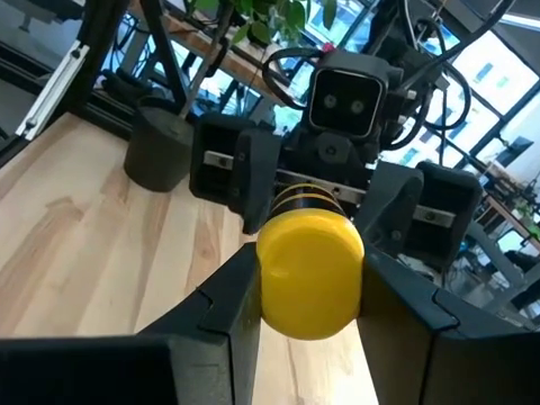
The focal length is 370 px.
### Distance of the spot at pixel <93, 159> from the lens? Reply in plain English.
Looking through the camera, the spot at pixel <93, 159> is about 0.510 meters away.

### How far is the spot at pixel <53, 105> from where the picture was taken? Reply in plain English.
Seen from the camera, the spot at pixel <53, 105> lies at a depth of 0.485 meters.

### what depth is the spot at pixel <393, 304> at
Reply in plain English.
In camera coordinates, the spot at pixel <393, 304> has a depth of 0.080 meters.

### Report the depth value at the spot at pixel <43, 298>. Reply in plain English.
The camera is separated from the spot at pixel <43, 298> by 0.325 meters.

